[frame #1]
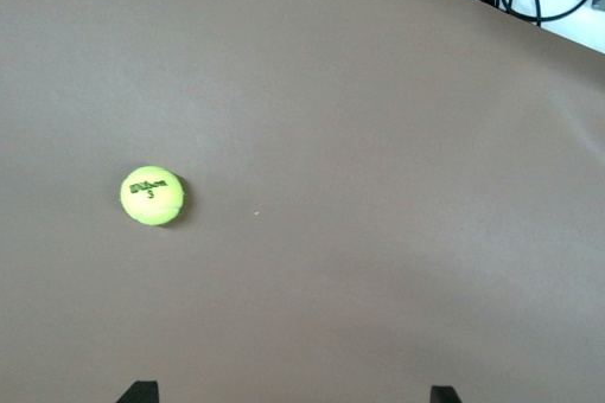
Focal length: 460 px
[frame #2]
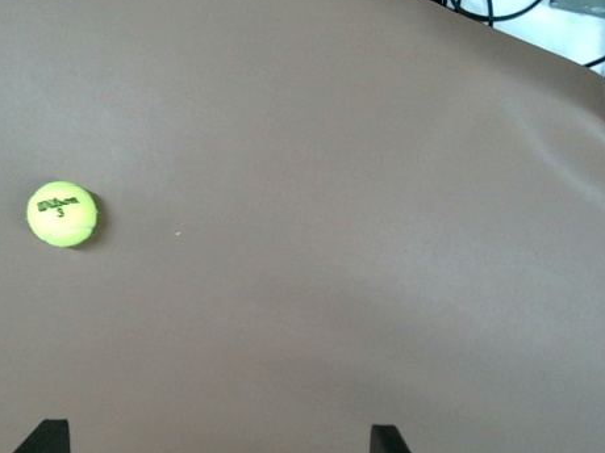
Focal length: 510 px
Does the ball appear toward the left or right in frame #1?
Left.
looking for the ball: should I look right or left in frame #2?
Left.
